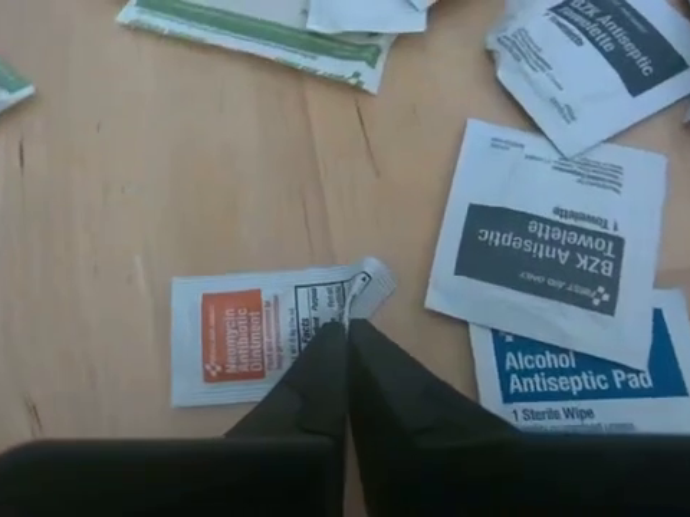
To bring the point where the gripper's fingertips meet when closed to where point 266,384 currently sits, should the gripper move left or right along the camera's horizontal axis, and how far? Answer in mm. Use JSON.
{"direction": "left", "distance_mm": 19}

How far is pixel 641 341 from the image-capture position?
0.363 ft

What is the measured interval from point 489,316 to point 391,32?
8.5 cm

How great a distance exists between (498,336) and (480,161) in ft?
0.151

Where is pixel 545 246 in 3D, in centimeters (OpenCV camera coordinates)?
(4.8, -0.3, 11.8)

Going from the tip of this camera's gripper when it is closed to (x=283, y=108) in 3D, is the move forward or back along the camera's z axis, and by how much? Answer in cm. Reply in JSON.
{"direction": "forward", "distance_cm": 2.2}

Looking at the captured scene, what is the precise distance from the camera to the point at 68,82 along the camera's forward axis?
13.6 cm

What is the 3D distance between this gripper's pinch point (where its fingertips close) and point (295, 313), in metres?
0.014

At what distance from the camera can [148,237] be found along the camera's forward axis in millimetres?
120

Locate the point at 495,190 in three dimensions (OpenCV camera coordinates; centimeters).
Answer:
(3.8, -1.7, 12.3)

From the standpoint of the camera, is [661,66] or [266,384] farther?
[661,66]

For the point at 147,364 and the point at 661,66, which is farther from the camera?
the point at 661,66

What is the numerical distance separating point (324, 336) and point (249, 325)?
0.027 m

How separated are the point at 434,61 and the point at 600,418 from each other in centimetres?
10.1

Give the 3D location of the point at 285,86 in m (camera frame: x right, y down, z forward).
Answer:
(-0.018, -0.050, 0.134)

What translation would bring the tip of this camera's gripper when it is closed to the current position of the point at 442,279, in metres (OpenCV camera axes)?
(0.023, -0.014, 0.006)

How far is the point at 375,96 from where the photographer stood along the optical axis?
0.133 m

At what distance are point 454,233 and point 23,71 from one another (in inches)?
5.54

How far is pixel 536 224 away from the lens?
120 mm

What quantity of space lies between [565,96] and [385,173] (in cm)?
5.3

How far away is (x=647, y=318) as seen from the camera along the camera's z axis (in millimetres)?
112

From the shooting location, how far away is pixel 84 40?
0.463 feet

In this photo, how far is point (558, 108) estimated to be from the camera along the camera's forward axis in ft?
0.425

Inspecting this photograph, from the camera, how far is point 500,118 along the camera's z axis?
0.428 feet
